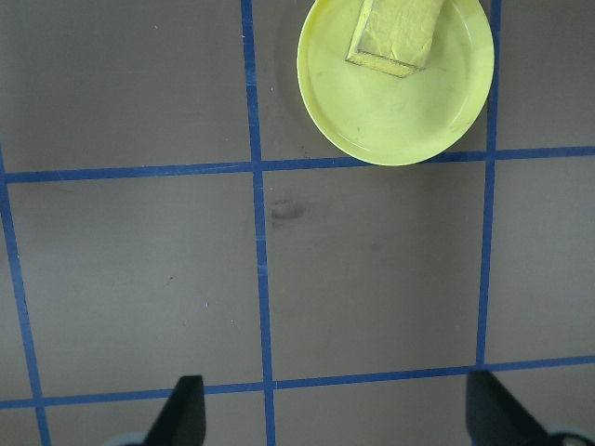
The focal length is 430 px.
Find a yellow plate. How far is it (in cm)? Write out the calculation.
Location: (385, 120)
Edges: (299, 82), (490, 82)
Span in pixels = 490 - 299 = 191 px
Actual span ≈ 18.2 cm
Depth = focal length × actual span / span in pixels = 430 × 18.2 / 191 = 41.0 cm
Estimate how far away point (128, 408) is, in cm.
46.5
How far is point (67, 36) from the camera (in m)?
0.387
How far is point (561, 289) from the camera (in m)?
0.475
